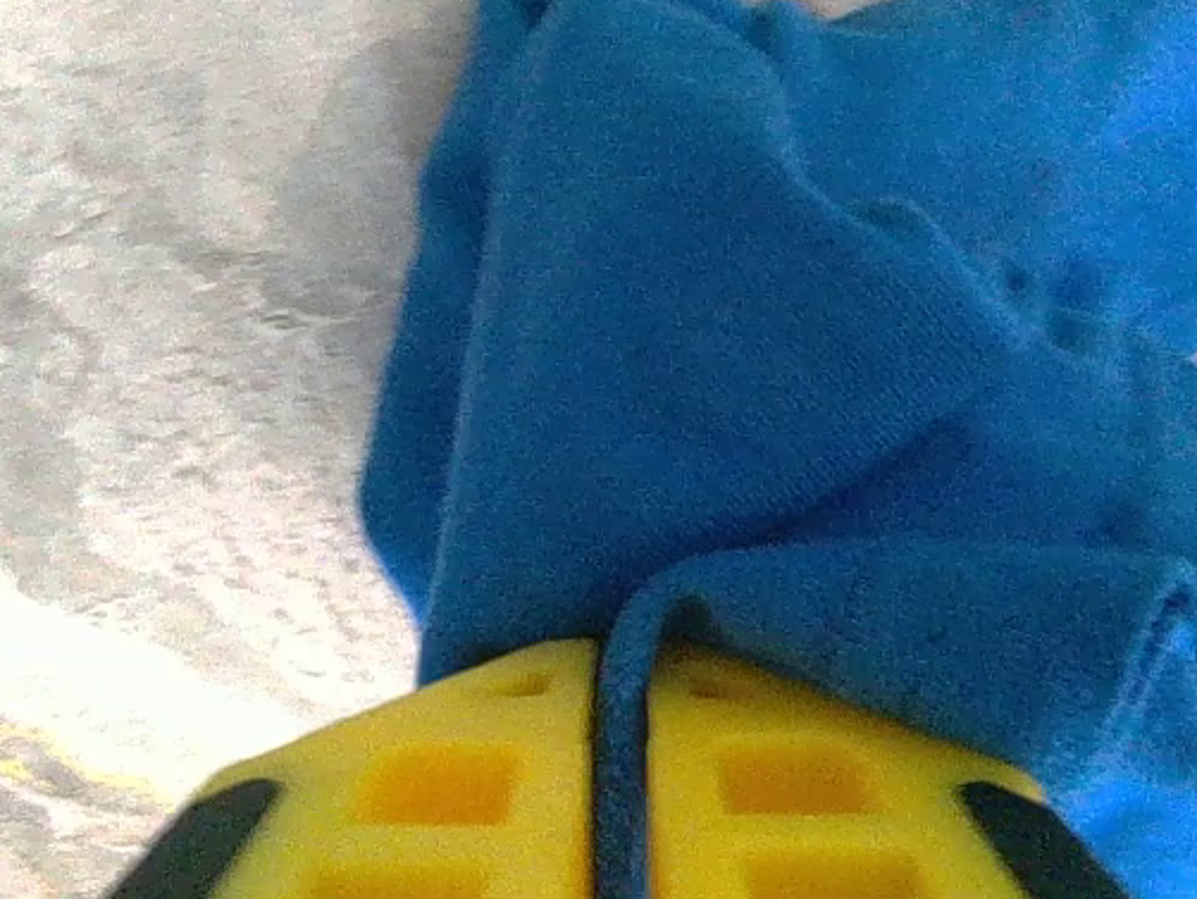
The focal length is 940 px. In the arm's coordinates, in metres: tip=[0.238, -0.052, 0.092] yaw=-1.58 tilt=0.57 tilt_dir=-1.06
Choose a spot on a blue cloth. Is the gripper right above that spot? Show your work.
Blue cloth: pixel (802, 323)
Going straight down, the gripper lands at: (412, 487)
Gap right in the image ~ 0.024 m
Gap up in the image ~ 0.035 m
Image right, in the arm's axes = (cos(yaw), sin(yaw)) = (cos(-1.58), sin(-1.58)) = (-0.009, -1.000)
Image up, in the arm's axes = (-sin(yaw), cos(yaw)) = (1.000, -0.009)
Move = gap right * image right + gap up * image up = 0.024 * (-0.009, -1.000) + 0.035 * (1.000, -0.009) = (0.035, -0.024) m
New position = tip + move = (0.238, -0.052) + (0.035, -0.024) = (0.273, -0.076) m
Distance to move = sqrt(0.035**2 + (-0.024)**2) = 0.042 m
Lined up (within 0.02 m)? 0.042 >= 0.02, so no
